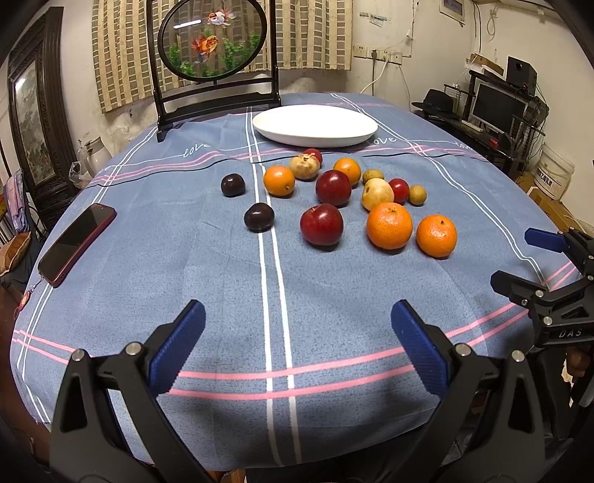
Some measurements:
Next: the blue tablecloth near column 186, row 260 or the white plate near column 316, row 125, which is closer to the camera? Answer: The blue tablecloth.
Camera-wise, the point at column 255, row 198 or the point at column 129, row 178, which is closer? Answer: The point at column 255, row 198.
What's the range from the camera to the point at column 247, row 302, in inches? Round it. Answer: 6 in.
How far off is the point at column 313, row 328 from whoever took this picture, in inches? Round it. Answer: 6 in.
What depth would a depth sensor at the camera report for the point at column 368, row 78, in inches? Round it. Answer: 43 in.
